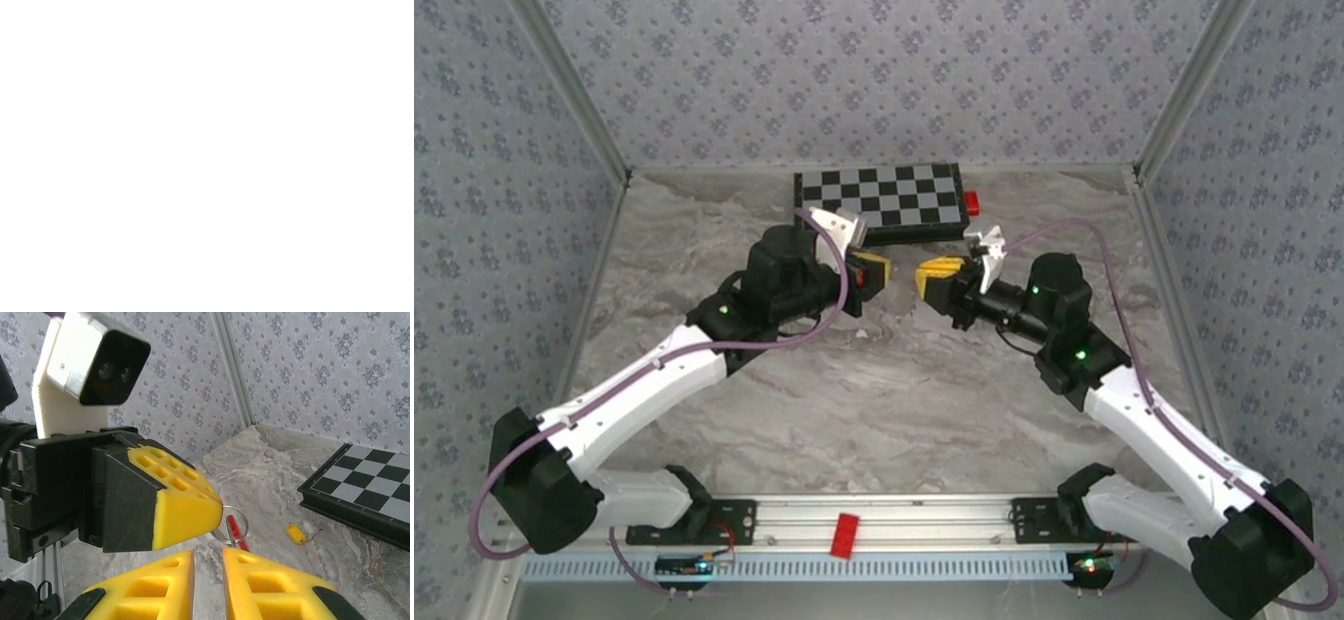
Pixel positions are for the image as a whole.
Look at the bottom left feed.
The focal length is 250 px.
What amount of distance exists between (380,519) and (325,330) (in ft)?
1.35

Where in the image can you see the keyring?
[223,530]

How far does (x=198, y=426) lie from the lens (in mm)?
849

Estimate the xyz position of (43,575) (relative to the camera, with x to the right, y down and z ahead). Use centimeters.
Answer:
(-39.0, 26.3, 59.7)

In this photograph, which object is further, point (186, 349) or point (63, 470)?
point (186, 349)

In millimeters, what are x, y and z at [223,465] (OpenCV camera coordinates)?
(53, -2, 732)

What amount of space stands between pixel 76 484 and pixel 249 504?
46.6cm

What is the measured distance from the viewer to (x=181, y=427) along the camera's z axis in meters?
0.82

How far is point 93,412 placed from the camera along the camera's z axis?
155mm

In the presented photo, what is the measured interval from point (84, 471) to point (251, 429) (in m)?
0.77

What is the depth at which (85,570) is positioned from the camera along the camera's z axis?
1.852ft

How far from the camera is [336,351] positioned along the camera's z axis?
21.52 inches

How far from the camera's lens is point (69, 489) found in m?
0.14

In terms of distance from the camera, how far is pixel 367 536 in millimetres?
407

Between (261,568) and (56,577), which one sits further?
(56,577)

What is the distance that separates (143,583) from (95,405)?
9.9cm

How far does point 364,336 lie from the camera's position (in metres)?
0.49

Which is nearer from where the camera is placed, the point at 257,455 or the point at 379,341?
the point at 379,341
